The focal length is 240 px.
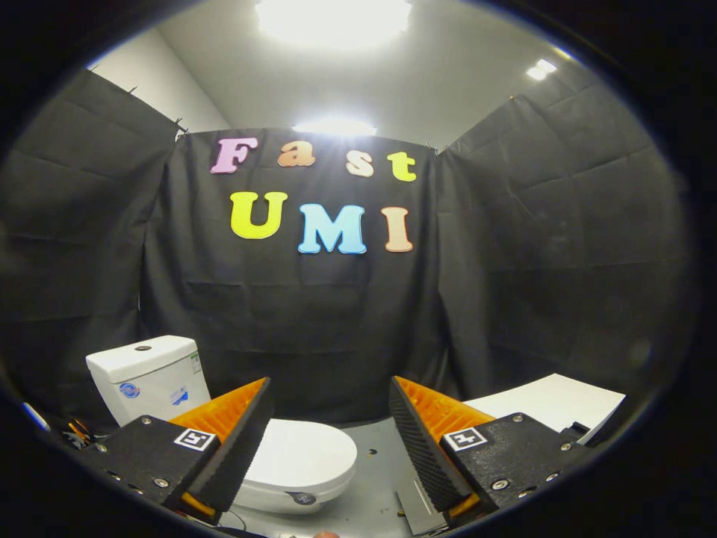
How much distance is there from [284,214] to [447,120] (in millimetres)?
2640

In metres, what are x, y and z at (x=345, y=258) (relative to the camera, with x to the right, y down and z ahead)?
(-0.067, -0.065, 1.267)

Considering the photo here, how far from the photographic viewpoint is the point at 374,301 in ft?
4.056

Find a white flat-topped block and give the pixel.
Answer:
[555, 403]

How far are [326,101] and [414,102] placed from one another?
1055mm

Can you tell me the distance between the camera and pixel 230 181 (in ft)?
4.133

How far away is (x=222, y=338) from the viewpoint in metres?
1.030

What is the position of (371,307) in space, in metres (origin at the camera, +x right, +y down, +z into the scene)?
(0.068, 0.223, 1.225)

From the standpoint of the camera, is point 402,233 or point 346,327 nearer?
point 346,327

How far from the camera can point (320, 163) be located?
143.3 cm

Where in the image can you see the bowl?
(294, 498)

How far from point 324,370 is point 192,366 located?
70.5 cm

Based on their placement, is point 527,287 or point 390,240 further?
point 390,240

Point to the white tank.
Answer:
[146, 376]

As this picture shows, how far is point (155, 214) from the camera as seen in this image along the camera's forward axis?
1050 mm

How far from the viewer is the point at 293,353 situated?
1.079 metres

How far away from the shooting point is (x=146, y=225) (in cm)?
100.8

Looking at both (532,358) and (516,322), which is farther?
(516,322)

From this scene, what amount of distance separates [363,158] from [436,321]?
1.262 meters

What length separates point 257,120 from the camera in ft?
8.505
